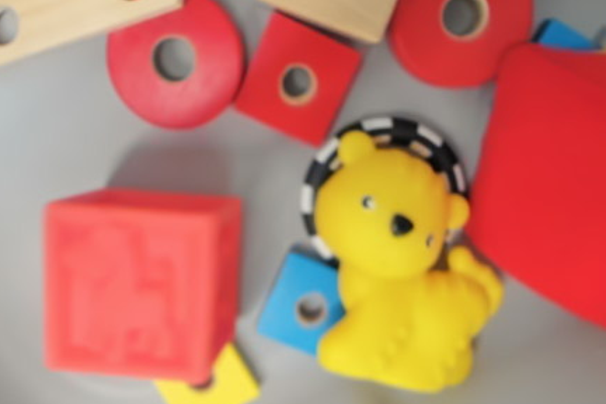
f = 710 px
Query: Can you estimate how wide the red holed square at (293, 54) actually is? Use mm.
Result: 35 millimetres
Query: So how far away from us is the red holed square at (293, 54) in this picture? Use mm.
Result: 248 millimetres
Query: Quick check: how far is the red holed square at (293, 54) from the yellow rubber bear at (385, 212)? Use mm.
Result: 65 millimetres
